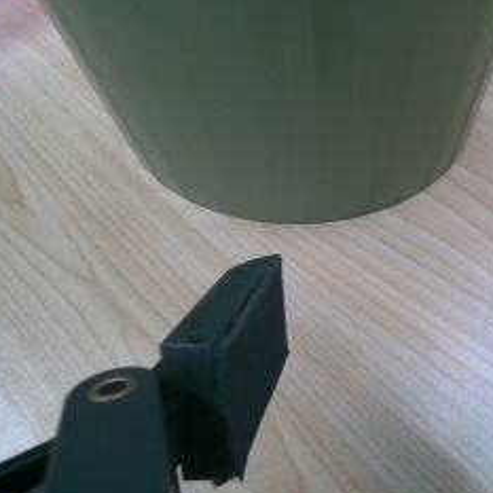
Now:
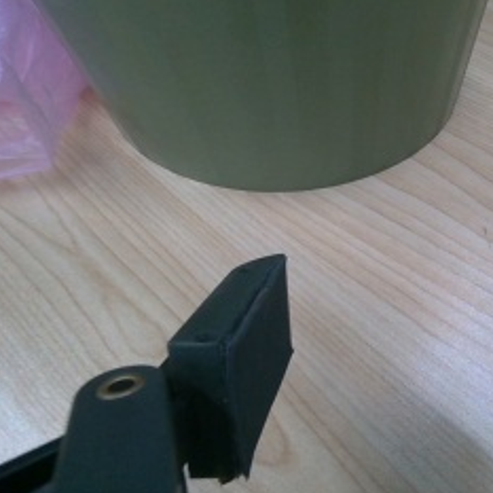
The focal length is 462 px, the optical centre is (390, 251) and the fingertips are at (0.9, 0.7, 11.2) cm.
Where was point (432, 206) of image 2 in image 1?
[445, 242]
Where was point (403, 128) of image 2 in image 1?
[419, 155]
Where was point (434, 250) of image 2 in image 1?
[447, 288]
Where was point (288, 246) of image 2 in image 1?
[303, 280]
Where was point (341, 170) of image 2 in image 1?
[356, 200]
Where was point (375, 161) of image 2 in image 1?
[390, 192]
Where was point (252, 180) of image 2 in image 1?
[267, 208]
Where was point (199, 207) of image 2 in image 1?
[215, 238]
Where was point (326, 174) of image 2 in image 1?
[341, 204]
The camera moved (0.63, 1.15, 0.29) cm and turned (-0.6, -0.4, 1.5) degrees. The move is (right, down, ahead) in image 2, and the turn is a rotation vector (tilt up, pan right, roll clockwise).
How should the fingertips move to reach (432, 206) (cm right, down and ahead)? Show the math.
In image 1: (445, 242)
Lens distortion: small
Corrected for the turn = (445, 242) rotated by (0.6, 0.4, -1.5) degrees = (448, 236)
Shift in y = 236 - 206 = 30 px
Pixels from centre = 236 - 251 = -15 px
Depth = (focal length × move down - pixels from centre × move ahead) / shift = (462 × 1.15 - (-15) × 0.29) / 30 = (531.3 - (-4.35)) / 30 = 535.65 / 30 = 17.9 cm
Right of the camera = (x - centre x) × depth / focal length = (432 - 390) × 17.9 / 462 = 1.6 cm
Down from the camera = (y - centre y) × depth / focal length = (206 - 251) × 17.9 / 462 = -1.7 cm
From the fingertips = (right, down, depth) - fingertips = (1.6, -1.7, 17.9) - (0.9, 0.7, 11.2) = (0.7, -2.4, 6.7) cm
Between the fingers? no
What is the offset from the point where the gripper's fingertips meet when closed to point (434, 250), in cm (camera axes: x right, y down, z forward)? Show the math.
In image 1: (447, 288)
Lens distortion: small
Corrected for the turn = (447, 288) rotated by (0.6, 0.4, -1.5) degrees = (451, 282)
Shift in y = 282 - 250 = 32 px
Pixels from centre = 282 - 251 = 31 px
Depth = (focal length × move down - pixels from centre × move ahead) / shift = (462 × 1.15 - 31 × 0.29) / 32 = (531.3 - 8.99) / 32 = 522.31 / 32 = 16.3 cm
Right of the camera = (x - centre x) × depth / focal length = (434 - 390) × 16.3 / 462 = 1.6 cm
Down from the camera = (y - centre y) × depth / focal length = (250 - 251) × 16.3 / 462 = 0.0 cm
From the fingertips = (right, down, depth) - fingertips = (1.6, 0.0, 16.3) - (0.9, 0.7, 11.2) = (0.7, -0.7, 5.1) cm
Between the fingers? no
